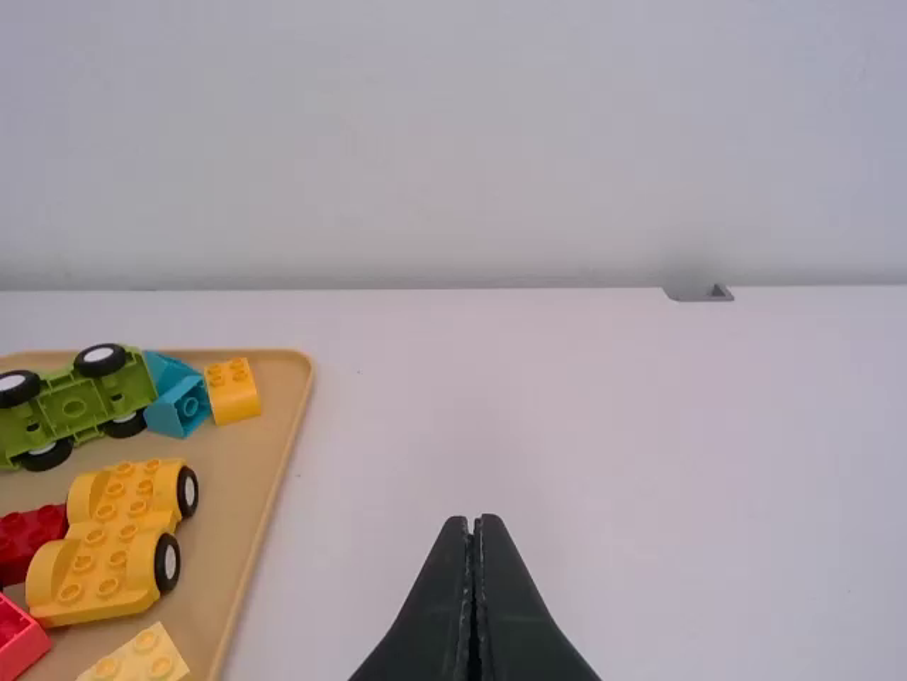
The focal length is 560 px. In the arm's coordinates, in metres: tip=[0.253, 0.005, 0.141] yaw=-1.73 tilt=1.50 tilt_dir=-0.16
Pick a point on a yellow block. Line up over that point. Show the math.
Yellow block: at (231, 392)
Where the gripper would land: below the image
Gap right in the image ≈ -0.165 m
Gap up in the image ≈ 0.253 m
Image right, in the arm's axes = (cos(yaw), sin(yaw)) = (cos(-1.73), sin(-1.73)) = (-0.159, -0.987)
Image up, in the arm's axes = (-sin(yaw), cos(yaw)) = (0.987, -0.159)
Move = gap right × image right + gap up × image up = -0.165 × (-0.159, -0.987) + 0.253 × (0.987, -0.159) = (0.276, 0.123) m
New position = tip + move = (0.253, 0.005) + (0.276, 0.123) = (0.529, 0.128) m
Length of the move = √(0.276² + 0.123²) = 0.302 m
Lined up to begin with (within 0.02 m)? 0.302 ≥ 0.02, so no
